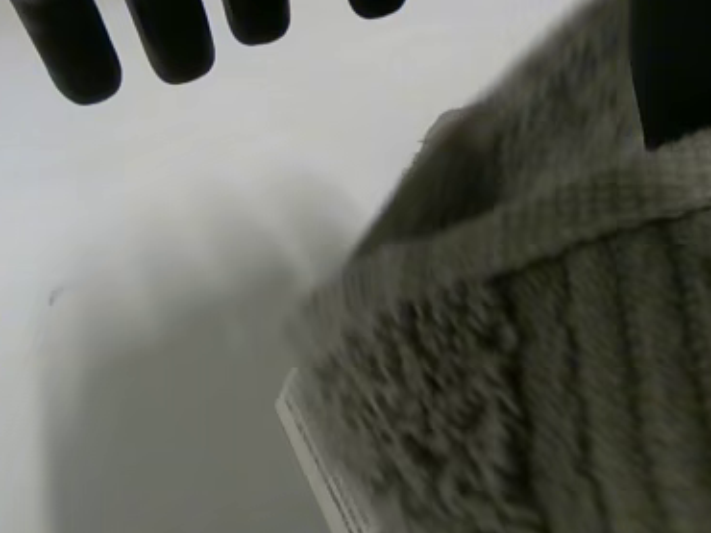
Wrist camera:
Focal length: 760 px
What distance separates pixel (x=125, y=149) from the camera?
30.8 cm
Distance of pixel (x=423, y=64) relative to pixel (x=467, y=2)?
8.3 cm
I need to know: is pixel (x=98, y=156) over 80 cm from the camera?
no
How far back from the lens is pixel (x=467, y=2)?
39.3 cm
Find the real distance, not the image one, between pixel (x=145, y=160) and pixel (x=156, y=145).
1.2 cm
